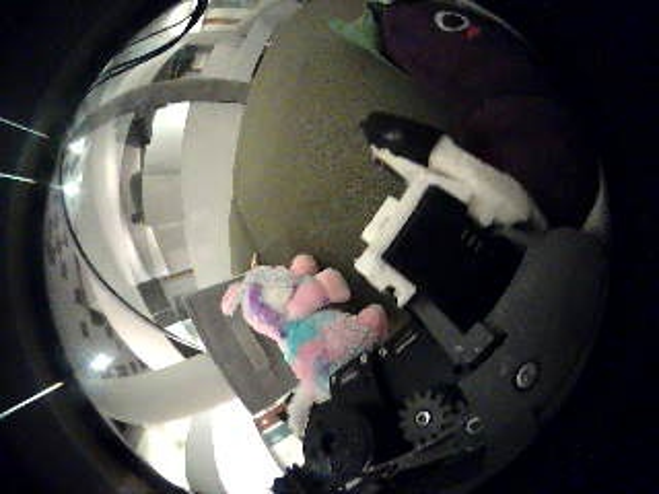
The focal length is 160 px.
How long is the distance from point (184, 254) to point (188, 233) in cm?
53.6

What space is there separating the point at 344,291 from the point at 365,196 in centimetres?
7.4

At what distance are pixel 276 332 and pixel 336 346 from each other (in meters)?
0.053

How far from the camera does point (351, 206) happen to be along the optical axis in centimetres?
12.7

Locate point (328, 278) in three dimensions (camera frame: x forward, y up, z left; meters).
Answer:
(0.114, -0.026, -0.001)

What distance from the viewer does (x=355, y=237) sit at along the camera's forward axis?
13.1cm

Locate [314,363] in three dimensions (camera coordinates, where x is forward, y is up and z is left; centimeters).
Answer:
(7.5, -6.8, 0.8)

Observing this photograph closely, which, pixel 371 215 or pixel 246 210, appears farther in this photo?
pixel 246 210

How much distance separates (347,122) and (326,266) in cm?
13.7

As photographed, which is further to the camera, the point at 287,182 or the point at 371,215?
the point at 287,182

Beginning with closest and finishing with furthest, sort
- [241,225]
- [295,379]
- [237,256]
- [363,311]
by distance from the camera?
[363,311] → [295,379] → [241,225] → [237,256]

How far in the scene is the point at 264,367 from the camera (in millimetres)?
199

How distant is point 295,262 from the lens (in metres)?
0.151

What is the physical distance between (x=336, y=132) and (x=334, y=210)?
7.0 cm

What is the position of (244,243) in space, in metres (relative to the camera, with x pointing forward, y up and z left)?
(0.402, 0.000, 0.231)

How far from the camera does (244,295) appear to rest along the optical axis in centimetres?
11.7

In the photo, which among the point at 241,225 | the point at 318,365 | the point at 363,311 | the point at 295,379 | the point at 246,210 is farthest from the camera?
the point at 241,225

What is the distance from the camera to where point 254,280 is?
0.387 feet

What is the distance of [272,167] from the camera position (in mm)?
206

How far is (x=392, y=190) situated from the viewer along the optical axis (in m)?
0.099

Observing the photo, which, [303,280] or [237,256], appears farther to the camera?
[237,256]

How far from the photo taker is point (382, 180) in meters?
0.102
